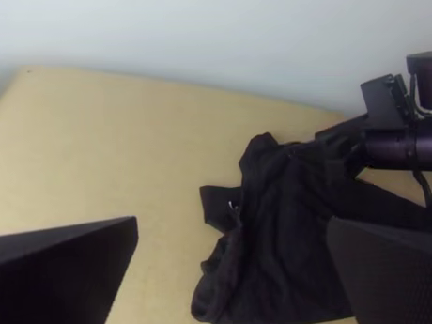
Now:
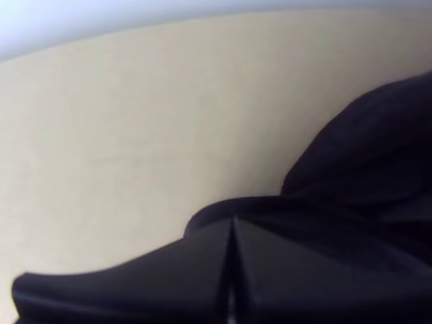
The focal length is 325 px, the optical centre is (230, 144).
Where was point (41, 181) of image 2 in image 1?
[132, 134]
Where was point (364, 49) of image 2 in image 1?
[308, 130]
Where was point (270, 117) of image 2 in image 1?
[246, 144]
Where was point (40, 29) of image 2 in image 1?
[128, 65]
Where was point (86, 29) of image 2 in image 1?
[156, 77]
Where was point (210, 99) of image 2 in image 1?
[221, 128]
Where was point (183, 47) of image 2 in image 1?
[214, 103]
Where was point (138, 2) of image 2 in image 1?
[192, 72]
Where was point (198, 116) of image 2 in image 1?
[214, 133]
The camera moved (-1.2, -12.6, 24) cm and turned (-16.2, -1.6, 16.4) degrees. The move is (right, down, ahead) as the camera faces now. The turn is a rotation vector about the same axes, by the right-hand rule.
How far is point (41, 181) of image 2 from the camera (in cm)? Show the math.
In image 1: (132, 134)
Lens distortion: too large to triangulate
Estimated depth ≈ 19.9 cm
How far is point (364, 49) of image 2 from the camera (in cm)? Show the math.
In image 1: (308, 130)
Lens distortion: too large to triangulate
Estimated depth ≈ 28.5 cm
